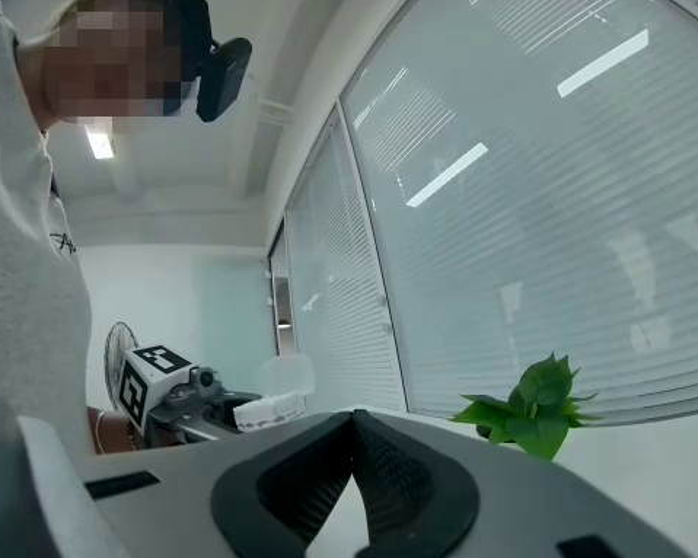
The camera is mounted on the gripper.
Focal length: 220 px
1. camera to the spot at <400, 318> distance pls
That's 66.0 cm.
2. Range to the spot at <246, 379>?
About 199.5 cm from the camera.
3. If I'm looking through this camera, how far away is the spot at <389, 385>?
I'd estimate 66.6 cm.
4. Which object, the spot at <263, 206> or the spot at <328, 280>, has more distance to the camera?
I'd go with the spot at <263, 206>.
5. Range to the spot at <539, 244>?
It's about 33.9 cm away.
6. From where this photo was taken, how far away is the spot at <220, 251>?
The depth is 238.1 cm.
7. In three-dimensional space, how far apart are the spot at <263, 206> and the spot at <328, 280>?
About 229.6 cm apart.
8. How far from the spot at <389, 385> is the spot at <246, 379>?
189.6 cm or so.
